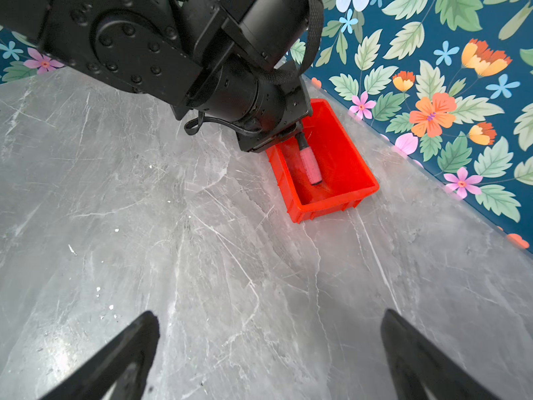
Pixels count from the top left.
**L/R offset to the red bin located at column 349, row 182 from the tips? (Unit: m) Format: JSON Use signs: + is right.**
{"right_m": 0.150}

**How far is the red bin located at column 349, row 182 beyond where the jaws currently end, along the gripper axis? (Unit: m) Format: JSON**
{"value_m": 0.287}

